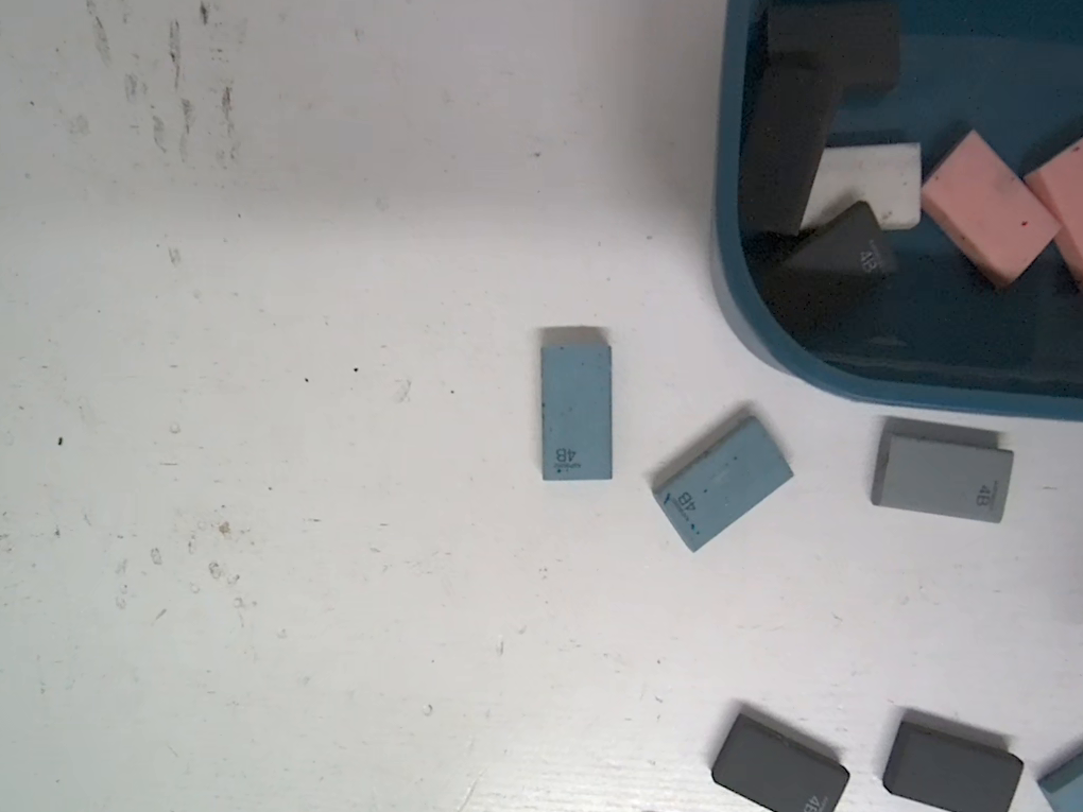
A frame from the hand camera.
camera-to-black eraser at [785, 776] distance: 10.3 inches.
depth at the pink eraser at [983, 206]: 9.5 inches.
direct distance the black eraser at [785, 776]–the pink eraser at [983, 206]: 7.8 inches.
